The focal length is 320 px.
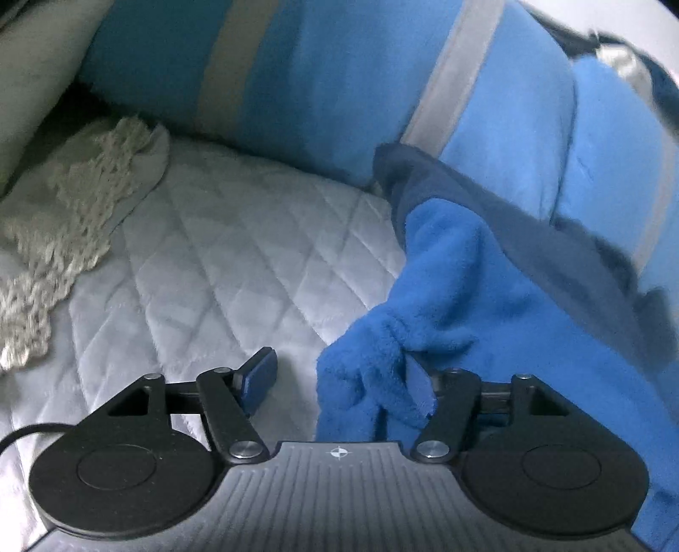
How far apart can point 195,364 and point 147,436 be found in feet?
0.270

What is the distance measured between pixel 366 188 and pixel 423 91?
115 mm

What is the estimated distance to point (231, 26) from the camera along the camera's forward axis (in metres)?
0.196

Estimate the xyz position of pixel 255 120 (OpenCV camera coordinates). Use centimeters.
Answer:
(-7.7, -15.2, 25.7)

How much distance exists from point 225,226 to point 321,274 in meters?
0.077

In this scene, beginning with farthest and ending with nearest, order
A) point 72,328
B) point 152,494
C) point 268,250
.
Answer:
point 268,250, point 72,328, point 152,494

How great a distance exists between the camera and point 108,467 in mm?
44

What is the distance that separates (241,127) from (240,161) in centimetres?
3.4

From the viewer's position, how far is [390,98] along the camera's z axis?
242mm

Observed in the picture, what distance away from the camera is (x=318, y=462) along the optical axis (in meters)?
0.057

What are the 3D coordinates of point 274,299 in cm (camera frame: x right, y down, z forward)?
(-3.8, 0.9, 18.3)

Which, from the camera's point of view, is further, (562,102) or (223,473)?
(562,102)

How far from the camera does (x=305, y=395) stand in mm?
145

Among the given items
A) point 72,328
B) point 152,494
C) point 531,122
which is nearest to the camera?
point 152,494

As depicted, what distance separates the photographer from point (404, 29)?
211 mm

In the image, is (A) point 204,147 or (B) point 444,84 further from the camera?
(A) point 204,147

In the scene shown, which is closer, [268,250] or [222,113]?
[268,250]

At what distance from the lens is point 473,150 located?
0.263m

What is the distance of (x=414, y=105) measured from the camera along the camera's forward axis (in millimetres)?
244

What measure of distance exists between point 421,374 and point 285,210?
18.3 cm

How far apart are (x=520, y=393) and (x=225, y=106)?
0.304 metres

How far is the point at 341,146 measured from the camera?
0.273m

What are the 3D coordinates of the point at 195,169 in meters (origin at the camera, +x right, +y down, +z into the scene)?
(-0.129, -0.103, 0.248)
